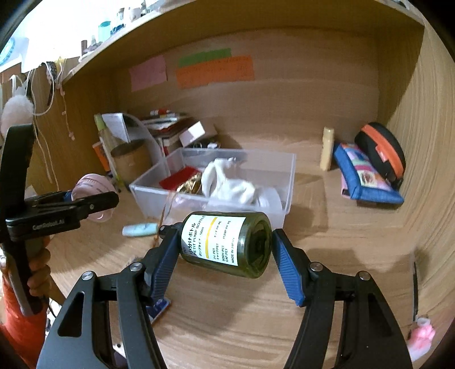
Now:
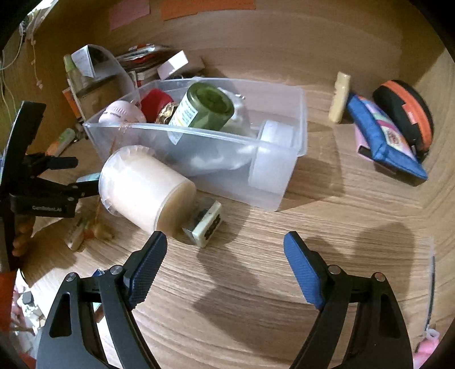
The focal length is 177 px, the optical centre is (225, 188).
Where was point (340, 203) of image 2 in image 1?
[325, 237]
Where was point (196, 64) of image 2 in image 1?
[210, 133]
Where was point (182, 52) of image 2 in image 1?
[199, 122]
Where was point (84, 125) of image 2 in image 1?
[131, 186]
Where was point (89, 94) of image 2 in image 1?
[125, 156]
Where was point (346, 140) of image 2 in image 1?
[333, 185]
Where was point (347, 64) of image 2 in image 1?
[333, 116]
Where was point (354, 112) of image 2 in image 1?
[338, 160]
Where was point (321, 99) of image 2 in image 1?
[313, 151]
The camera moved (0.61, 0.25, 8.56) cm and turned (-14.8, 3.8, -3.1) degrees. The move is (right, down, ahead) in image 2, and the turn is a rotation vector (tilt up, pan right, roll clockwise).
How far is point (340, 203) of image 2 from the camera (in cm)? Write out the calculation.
In image 1: (325, 237)
Lens distortion: too large to triangulate
Estimated depth: about 15.6 cm
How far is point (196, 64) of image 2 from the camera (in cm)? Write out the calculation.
In image 1: (210, 133)
Lens distortion: too large to triangulate
Estimated depth: about 28.1 cm
